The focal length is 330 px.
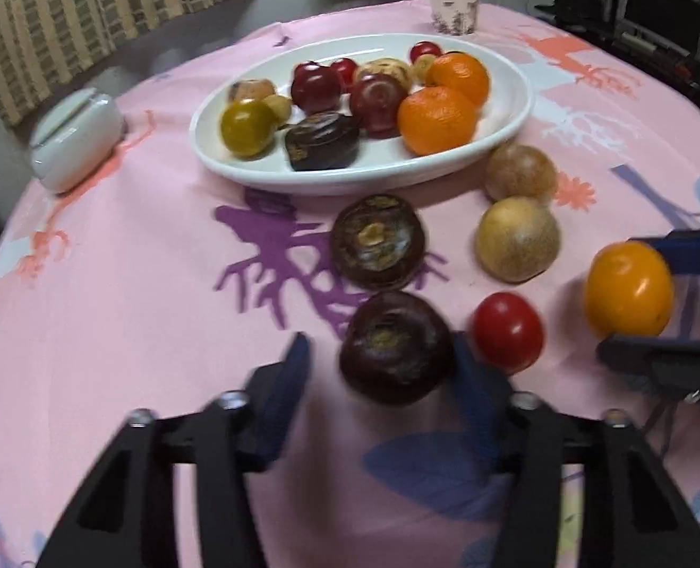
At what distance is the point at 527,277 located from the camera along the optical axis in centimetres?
12.8

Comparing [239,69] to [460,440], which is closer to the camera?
[460,440]

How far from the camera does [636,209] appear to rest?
13.9 cm

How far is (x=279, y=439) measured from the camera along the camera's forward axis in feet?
0.25

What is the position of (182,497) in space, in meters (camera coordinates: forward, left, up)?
(0.101, 0.071, -0.090)

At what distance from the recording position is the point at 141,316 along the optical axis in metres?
0.15

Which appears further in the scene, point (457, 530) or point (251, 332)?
point (251, 332)

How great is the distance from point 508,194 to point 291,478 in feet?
0.52

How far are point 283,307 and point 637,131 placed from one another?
0.31m

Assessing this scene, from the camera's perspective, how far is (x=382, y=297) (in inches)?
4.78

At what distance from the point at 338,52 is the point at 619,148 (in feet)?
0.92

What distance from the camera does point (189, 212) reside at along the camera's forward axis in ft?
0.61

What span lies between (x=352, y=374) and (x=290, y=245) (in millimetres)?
75

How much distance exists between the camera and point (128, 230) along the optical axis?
0.633ft

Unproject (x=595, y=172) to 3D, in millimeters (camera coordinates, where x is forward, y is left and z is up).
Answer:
(160, -161, 70)

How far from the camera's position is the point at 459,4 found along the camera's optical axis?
0.26 metres

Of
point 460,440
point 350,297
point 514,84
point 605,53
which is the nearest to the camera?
point 460,440

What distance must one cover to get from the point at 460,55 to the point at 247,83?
16.0cm

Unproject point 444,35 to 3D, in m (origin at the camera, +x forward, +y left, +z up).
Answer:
(0.308, -0.113, 0.309)

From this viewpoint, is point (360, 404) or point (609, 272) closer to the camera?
point (609, 272)

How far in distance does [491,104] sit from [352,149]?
0.394 ft

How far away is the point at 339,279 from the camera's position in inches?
5.69

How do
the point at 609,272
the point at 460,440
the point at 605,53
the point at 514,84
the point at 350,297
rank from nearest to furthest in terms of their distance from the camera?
the point at 609,272
the point at 460,440
the point at 350,297
the point at 514,84
the point at 605,53
